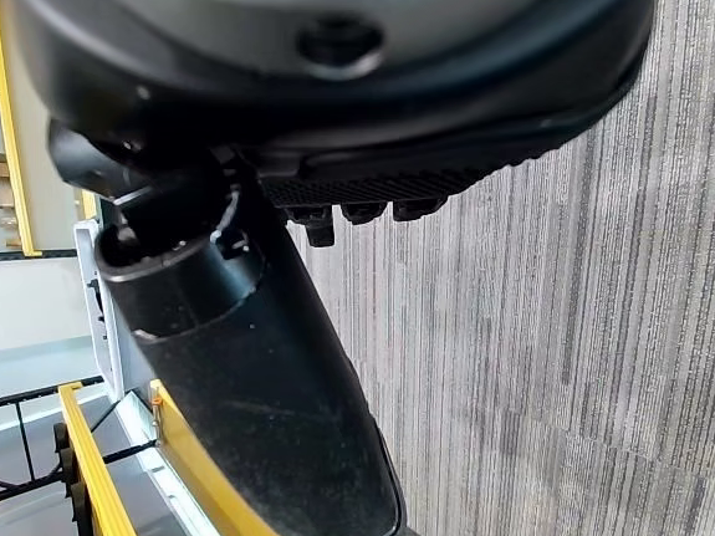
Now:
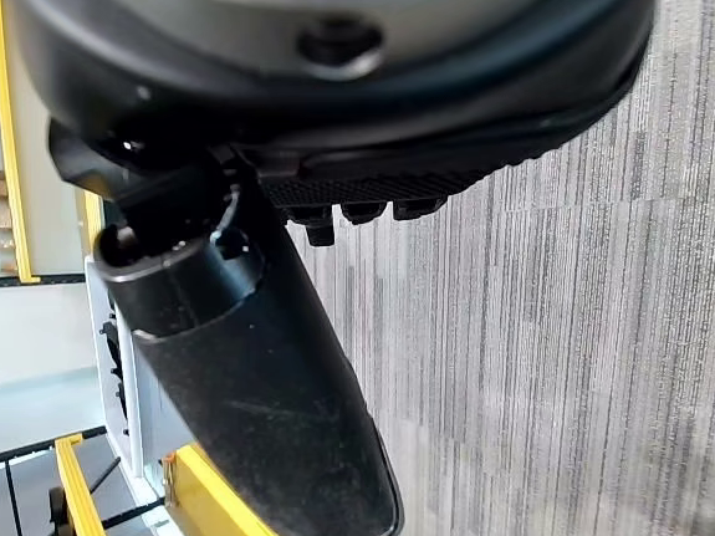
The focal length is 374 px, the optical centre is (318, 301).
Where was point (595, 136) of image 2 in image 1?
hidden
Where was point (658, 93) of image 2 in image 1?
hidden
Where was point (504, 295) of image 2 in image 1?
[386, 241]
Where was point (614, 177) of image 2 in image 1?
hidden
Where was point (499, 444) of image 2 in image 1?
[388, 358]
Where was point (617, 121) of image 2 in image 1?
hidden
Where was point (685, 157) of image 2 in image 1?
hidden
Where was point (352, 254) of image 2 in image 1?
hidden
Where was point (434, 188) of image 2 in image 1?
on the gripper
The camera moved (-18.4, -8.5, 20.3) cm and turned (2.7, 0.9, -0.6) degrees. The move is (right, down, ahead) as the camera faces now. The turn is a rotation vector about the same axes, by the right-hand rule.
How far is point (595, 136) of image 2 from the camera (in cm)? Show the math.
Same point in image 1: hidden, so can't triangulate
Depth: about 53.6 cm
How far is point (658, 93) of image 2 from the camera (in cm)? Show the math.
Same point in image 1: hidden, so can't triangulate
Depth: about 47.8 cm
